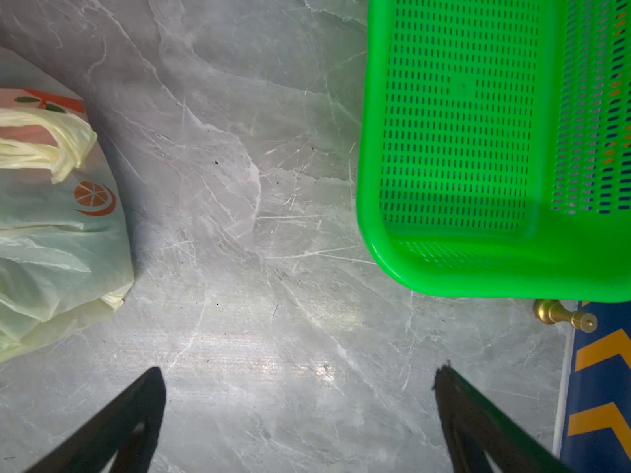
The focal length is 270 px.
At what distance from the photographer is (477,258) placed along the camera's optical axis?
23.8 centimetres

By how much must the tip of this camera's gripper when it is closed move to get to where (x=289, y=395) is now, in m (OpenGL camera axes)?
(-0.022, -0.109, -0.187)

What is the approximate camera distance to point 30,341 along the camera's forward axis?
197mm

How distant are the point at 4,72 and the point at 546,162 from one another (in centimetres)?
51.7

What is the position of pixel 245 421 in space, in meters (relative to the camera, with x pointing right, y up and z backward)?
(-0.074, -0.180, -0.278)

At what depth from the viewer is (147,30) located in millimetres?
244

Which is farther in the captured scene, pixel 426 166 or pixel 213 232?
pixel 426 166

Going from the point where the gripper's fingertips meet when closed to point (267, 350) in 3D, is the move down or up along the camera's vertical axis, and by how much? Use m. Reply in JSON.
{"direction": "down", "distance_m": 0.063}

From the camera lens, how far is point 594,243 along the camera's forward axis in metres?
0.256

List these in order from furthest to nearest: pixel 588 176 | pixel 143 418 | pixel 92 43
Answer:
pixel 588 176 → pixel 92 43 → pixel 143 418

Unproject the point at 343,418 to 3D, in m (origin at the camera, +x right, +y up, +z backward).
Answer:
(0.029, -0.183, -0.293)

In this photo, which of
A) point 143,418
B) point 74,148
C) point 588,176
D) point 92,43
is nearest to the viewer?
point 143,418

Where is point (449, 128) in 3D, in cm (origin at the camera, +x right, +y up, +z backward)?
(14.0, 10.7, -28.5)

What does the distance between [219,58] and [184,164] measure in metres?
0.106

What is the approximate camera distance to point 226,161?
0.261 m

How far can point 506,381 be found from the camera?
31.8cm

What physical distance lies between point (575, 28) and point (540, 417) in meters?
0.397

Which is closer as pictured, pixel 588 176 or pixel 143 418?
pixel 143 418

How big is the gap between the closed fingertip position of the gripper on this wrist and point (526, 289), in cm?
19.1

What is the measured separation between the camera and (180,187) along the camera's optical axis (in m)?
0.256

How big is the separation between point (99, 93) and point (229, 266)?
7.83 inches

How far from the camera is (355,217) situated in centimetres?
28.2

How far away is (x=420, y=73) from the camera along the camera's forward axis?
27.8 cm

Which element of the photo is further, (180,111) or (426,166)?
(426,166)

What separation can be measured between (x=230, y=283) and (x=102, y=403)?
0.545 ft

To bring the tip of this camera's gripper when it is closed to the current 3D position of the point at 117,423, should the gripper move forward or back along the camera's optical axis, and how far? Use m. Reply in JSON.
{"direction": "back", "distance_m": 0.026}

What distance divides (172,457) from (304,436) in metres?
0.136
